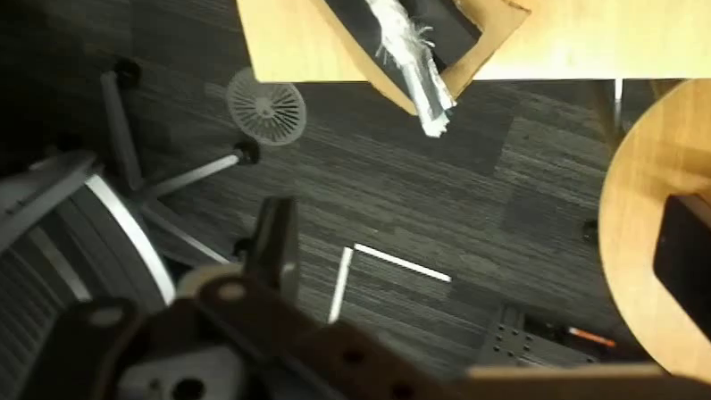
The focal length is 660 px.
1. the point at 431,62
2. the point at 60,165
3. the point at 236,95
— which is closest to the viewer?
the point at 431,62

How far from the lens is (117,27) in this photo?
5.465 feet

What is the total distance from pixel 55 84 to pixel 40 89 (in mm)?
59

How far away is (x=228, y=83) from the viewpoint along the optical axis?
1.638 meters

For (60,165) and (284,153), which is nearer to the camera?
(60,165)

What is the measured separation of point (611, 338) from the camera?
170.2 cm

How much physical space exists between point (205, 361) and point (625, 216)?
63.8cm

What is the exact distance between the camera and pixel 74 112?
184.5cm

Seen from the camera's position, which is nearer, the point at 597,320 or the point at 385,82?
the point at 385,82

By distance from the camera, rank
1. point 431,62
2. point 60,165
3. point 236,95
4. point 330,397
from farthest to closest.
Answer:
point 236,95 → point 60,165 → point 431,62 → point 330,397

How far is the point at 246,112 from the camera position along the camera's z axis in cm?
167.0

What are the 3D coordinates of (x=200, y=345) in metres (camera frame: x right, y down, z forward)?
(-0.026, 0.025, 0.112)

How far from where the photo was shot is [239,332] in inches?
4.08

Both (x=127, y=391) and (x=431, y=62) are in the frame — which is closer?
(x=127, y=391)

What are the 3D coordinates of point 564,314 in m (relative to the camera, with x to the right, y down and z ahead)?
(0.553, 0.304, 1.724)

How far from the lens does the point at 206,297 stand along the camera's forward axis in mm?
113

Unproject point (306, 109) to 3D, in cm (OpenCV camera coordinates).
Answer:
(-12.2, -23.0, 165.9)

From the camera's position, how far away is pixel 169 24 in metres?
1.613

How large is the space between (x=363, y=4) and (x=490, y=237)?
1312 mm

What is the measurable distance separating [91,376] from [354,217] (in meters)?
1.720

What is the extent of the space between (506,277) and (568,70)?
4.313ft

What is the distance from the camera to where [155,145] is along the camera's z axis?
5.980 ft

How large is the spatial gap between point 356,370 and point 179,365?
0.128 feet
